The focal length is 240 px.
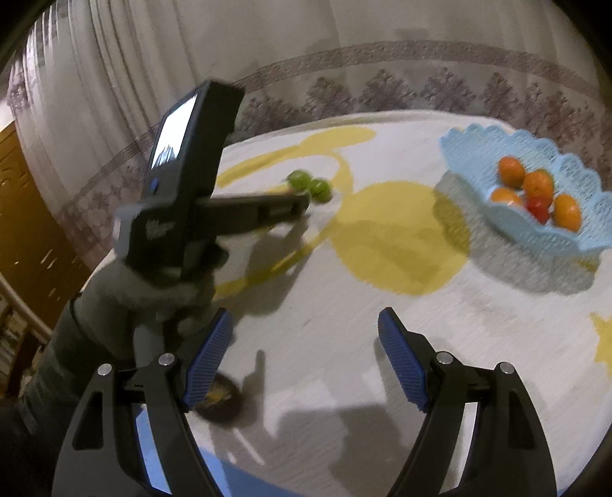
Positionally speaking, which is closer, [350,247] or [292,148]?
[350,247]

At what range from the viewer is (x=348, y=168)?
31.2cm

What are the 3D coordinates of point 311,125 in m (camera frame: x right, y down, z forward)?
(0.019, -0.290, 0.492)

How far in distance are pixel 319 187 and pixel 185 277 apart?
18.0 cm

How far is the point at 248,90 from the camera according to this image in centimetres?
51.7

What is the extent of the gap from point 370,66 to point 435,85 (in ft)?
0.54

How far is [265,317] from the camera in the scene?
0.18 metres

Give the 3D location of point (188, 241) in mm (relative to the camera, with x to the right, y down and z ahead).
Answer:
(-63, -5, 118)

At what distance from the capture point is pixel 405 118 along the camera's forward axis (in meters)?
0.39

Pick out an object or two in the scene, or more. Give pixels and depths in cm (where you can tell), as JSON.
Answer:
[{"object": "basket", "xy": [509, 226]}, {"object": "wooden door", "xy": [23, 214]}, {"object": "green tomatoes", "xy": [313, 185], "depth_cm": 26.3}]

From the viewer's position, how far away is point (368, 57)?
38.4 cm

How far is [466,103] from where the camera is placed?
1.267 feet

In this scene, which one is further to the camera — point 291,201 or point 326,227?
point 326,227

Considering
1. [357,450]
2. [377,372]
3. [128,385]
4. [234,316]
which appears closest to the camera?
[128,385]

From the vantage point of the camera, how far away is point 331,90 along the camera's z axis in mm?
485

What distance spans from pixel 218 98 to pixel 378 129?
1.224ft

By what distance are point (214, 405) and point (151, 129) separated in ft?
2.49

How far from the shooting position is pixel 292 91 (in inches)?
19.36
